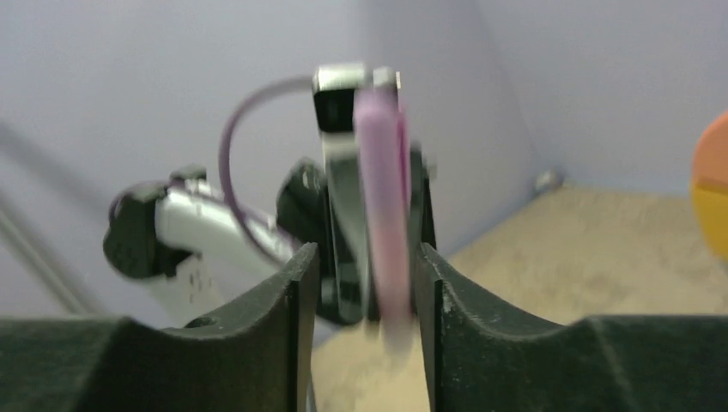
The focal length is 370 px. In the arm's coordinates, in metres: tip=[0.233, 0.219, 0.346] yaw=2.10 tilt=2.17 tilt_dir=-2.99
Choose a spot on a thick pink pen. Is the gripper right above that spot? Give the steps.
Thick pink pen: at (392, 279)
Where the gripper would land: (387, 284)
Offset right in the image ≈ 0.003 m
Offset up in the image ≈ 0.003 m
Image right, in the arm's axes = (cos(yaw), sin(yaw)) = (cos(2.10), sin(2.10)) = (-0.505, 0.863)
Image up, in the arm's axes = (-sin(yaw), cos(yaw)) = (-0.863, -0.505)
Move = offset right · image right + offset up · image up = 0.003 · (-0.505, 0.863) + 0.003 · (-0.863, -0.505) = (-0.004, 0.001) m
Target = tip + move = (0.233, 0.219) + (-0.004, 0.001) = (0.229, 0.220) m
Distance to move = √((-0.004)² + 0.001²) = 0.004 m
Lined up (within 0.02 m)? 0.004 < 0.02, so yes
